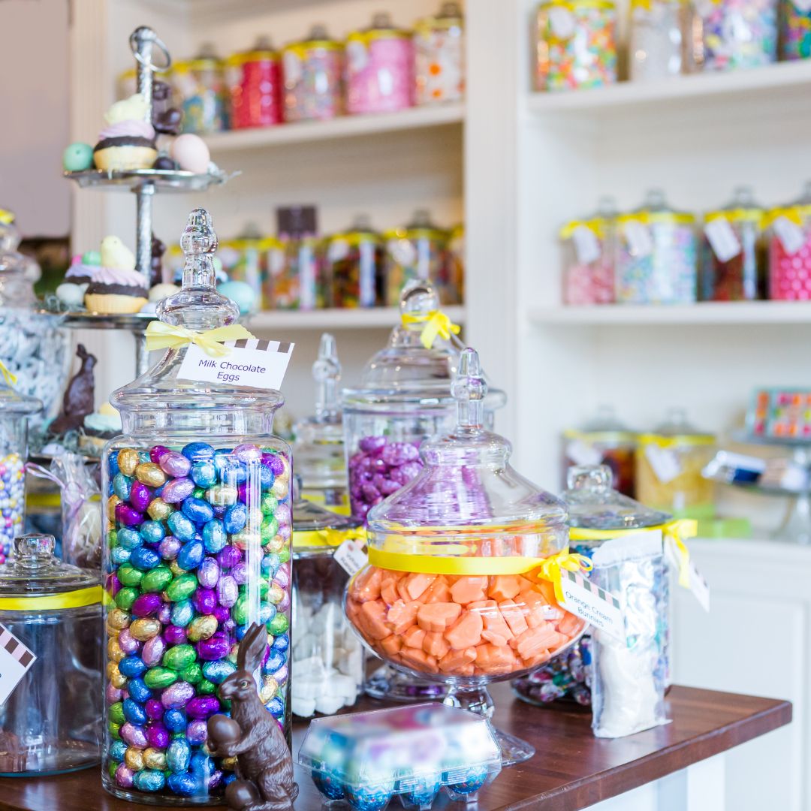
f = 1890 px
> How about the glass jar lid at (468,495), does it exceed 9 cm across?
yes
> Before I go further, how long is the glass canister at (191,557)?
49 cm
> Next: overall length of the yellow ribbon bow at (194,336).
9 cm
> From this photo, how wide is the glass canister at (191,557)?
15 cm
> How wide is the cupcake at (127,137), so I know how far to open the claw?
6 cm
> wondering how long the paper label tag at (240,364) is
9 cm
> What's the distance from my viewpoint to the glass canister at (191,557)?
154 cm
